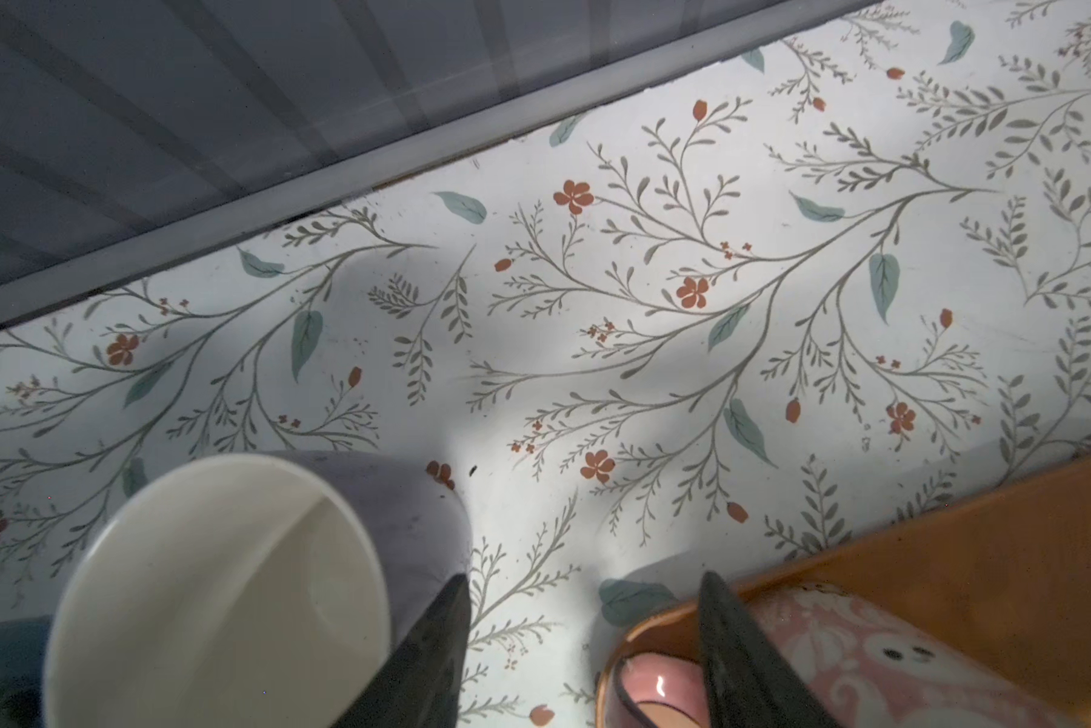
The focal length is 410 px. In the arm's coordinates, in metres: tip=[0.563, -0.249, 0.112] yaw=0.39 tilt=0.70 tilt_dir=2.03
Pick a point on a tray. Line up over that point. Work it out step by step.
Tray: at (1028, 574)
Going straight down, the gripper lands at: (590, 537)
Error right in the picture ≈ 0.180 m
Error up in the picture ≈ -0.014 m
Picture right, in the arm's axes = (cos(yaw), sin(yaw)) = (cos(0.39), sin(0.39)) = (0.925, 0.380)
Picture up, in the arm's axes = (-sin(yaw), cos(yaw)) = (-0.380, 0.925)
Move = error right × picture right + error up × picture up = 0.180 × (0.925, 0.380) + (-0.014) × (-0.380, 0.925) = (0.172, 0.055) m
Goal = tip + move = (0.563, -0.249) + (0.172, 0.055) = (0.735, -0.194) m
Length of the move = √(0.172² + 0.055²) = 0.181 m
Already lined up (within 0.02 m)? 0.181 ≥ 0.02, so no
